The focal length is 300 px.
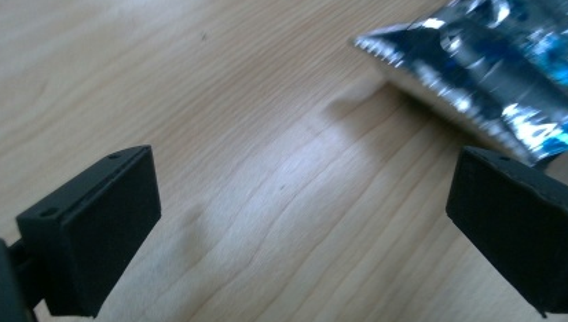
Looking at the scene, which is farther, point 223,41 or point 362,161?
point 223,41

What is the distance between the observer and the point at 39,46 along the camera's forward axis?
15.1cm

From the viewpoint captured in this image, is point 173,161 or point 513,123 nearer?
point 513,123

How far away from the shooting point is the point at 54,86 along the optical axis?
0.143m

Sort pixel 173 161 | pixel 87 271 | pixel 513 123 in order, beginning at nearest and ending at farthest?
pixel 87 271
pixel 513 123
pixel 173 161

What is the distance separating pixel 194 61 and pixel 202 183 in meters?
0.065

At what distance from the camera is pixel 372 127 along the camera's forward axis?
0.138m

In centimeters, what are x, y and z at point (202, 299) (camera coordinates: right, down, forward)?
(-3.0, 5.1, 10.9)

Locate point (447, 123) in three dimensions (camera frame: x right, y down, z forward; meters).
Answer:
(0.077, -0.018, 0.139)

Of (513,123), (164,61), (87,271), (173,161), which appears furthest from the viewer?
(164,61)

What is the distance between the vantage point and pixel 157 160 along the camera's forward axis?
0.130m

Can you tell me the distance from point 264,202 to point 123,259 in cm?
6.1

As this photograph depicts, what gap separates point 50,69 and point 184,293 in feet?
0.419

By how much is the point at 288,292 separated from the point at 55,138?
0.121m

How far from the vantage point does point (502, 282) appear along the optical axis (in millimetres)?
113

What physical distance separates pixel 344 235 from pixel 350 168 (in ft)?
0.096

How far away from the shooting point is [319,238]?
0.389 feet

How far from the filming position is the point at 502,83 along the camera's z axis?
0.362 feet

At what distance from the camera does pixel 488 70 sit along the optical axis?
112mm

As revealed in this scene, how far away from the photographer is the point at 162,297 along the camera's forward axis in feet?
0.359

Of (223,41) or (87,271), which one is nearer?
(87,271)

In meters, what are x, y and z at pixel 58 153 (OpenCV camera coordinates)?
(-0.099, -0.003, 0.130)

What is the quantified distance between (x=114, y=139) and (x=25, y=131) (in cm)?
4.1
